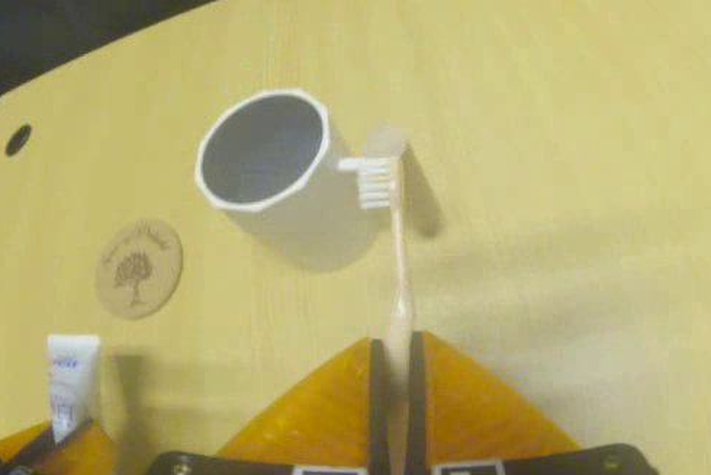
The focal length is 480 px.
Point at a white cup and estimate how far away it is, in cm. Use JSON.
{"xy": [270, 147], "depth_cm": 27.7}
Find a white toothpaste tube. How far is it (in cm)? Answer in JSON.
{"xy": [71, 347], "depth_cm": 21.2}
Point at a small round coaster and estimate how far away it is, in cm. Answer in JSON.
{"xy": [141, 260], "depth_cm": 33.7}
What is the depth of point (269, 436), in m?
0.09
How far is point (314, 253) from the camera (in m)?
0.28
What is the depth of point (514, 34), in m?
0.39
